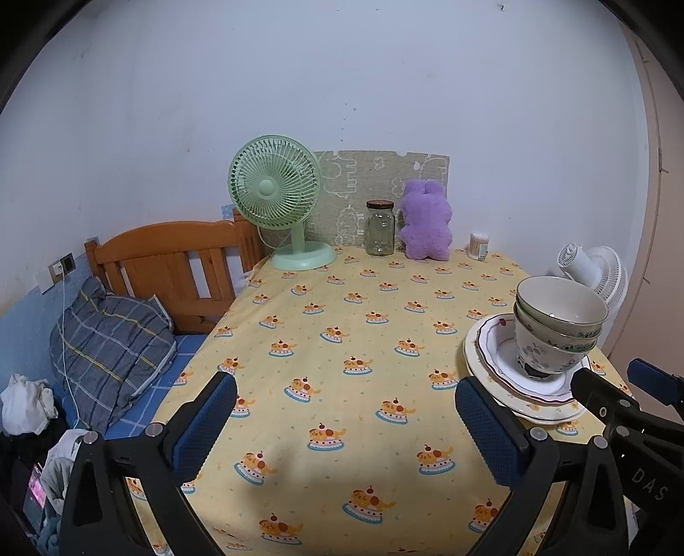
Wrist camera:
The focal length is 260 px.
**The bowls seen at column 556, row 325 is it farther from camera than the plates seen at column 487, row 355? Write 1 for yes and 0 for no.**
0

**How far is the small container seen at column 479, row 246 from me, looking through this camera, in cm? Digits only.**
64.2

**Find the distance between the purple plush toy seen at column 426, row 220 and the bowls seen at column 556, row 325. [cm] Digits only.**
47.4

